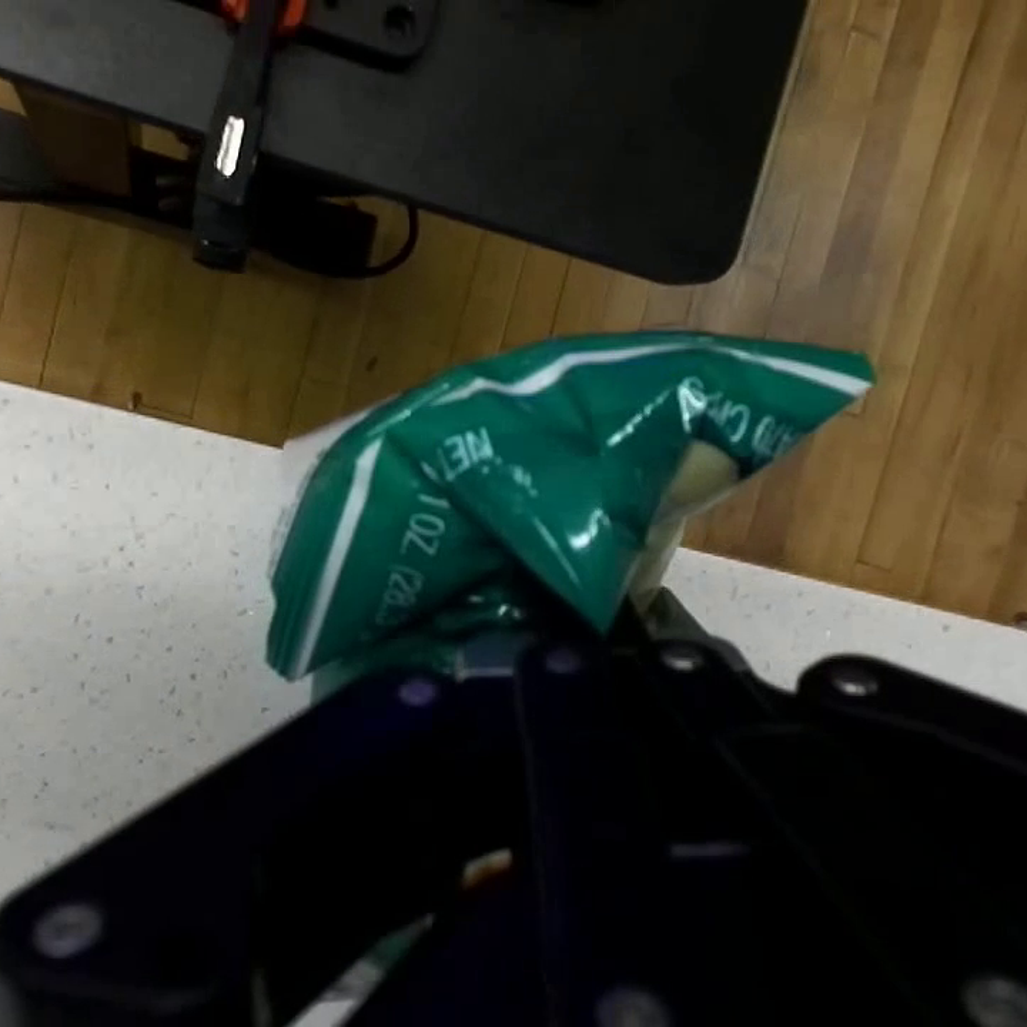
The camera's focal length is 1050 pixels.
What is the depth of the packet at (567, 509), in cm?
14.5
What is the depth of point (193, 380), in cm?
115.3
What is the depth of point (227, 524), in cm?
38.9
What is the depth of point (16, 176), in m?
1.036
